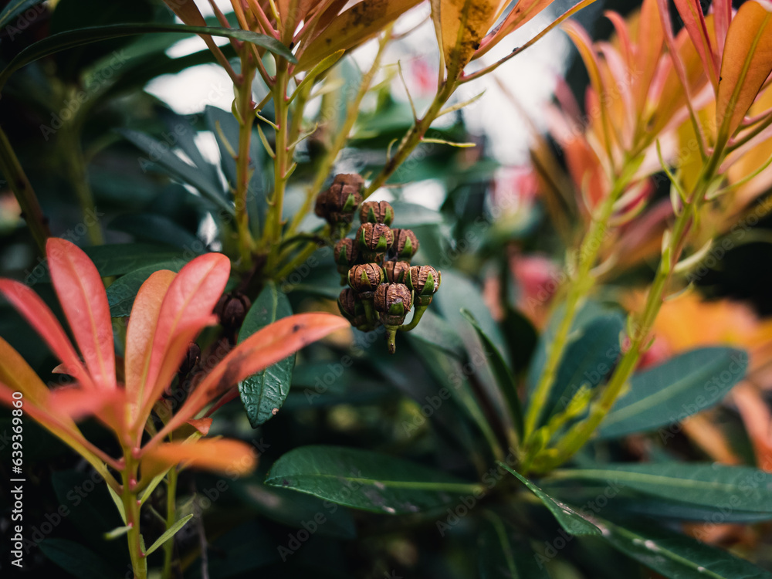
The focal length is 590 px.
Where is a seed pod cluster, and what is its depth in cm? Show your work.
Pixel: (382, 274)
Endpoints: (339, 175), (393, 351)
Apparent size = √((393 - 339)² + (351 - 175)²) = 184 px
True size ≈ 3.1 cm
Depth = focal length × true size / apparent size = 590 × 3.1 / 184 = 9.9 cm
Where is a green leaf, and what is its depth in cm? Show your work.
Pixel: (367, 479)
Endpoints: (272, 467), (480, 495)
Apparent size = √((480 - 272)² + (495 - 467)²) = 210 px
True size ≈ 4.0 cm
Depth = focal length × true size / apparent size = 590 × 4.0 / 210 = 11.2 cm
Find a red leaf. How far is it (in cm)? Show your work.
Pixel: (182, 319)
Endpoints: (137, 417), (215, 253)
Apparent size = √((215 - 137)² + (417 - 253)²) = 182 px
True size ≈ 2.6 cm
Depth = focal length × true size / apparent size = 590 × 2.6 / 182 = 8.4 cm
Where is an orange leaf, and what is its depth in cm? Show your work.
Pixel: (257, 357)
Endpoints: (164, 429), (330, 313)
Apparent size = √((330 - 164)² + (429 - 313)²) = 203 px
True size ≈ 2.8 cm
Depth = focal length × true size / apparent size = 590 × 2.8 / 203 = 8.1 cm
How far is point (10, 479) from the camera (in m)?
0.111
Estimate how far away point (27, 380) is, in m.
0.082
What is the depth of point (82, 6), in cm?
12.6
